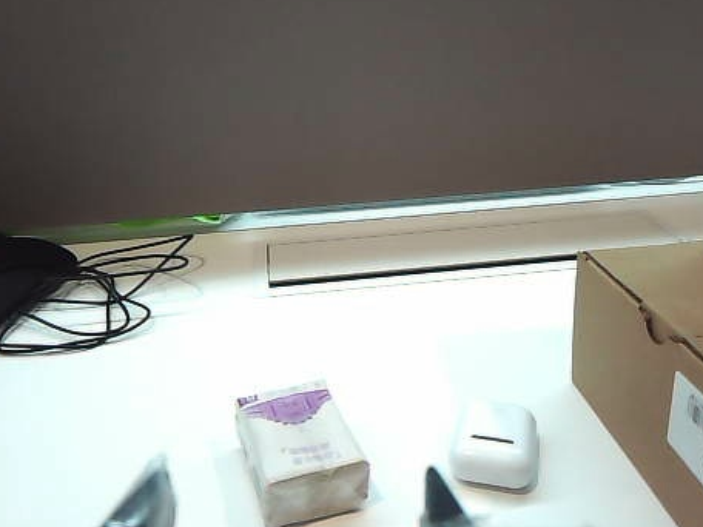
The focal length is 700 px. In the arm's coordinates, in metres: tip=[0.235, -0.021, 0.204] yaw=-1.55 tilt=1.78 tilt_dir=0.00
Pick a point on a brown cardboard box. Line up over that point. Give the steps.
Brown cardboard box: pixel (696, 369)
Going straight down, the gripper lands: below the picture
Offset right in the picture ≈ 0.147 m
Offset up in the picture ≈ 0.191 m
Picture right, in the arm's axes = (cos(yaw), sin(yaw)) = (cos(-1.55), sin(-1.55)) = (0.021, -1.000)
Picture up, in the arm's axes = (-sin(yaw), cos(yaw)) = (1.000, 0.021)
Move = offset right × picture right + offset up × picture up = 0.147 × (0.021, -1.000) + 0.191 × (1.000, 0.021) = (0.194, -0.143) m
New position = tip + move = (0.235, -0.021) + (0.194, -0.143) = (0.429, -0.164) m
Distance to move = √(0.194² + (-0.143)²) = 0.241 m
Lined up before the move (within 0.02 m)? 0.241 ≥ 0.02, so no
